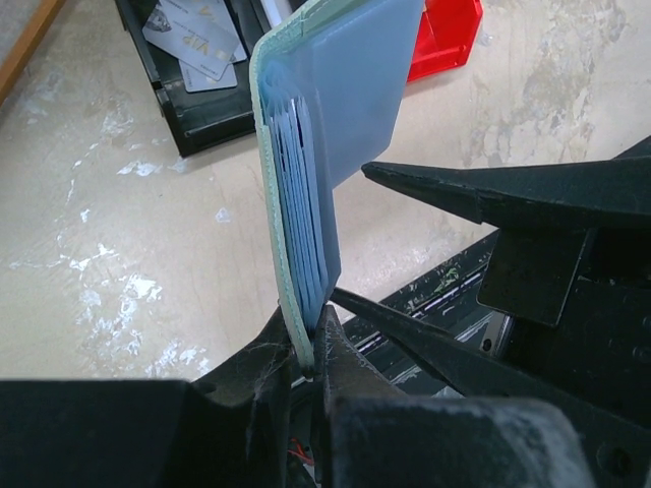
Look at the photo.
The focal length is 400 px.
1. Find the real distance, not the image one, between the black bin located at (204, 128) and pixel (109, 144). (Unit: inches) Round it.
About 4 inches, straight-line.
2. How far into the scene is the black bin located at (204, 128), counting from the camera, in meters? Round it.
It's roughly 0.39 meters from the lens.
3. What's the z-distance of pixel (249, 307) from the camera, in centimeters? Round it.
Around 45 centimeters.
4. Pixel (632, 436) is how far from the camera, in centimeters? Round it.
Close to 10 centimeters.
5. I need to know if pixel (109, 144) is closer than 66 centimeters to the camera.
Yes.
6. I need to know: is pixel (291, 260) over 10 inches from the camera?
No.
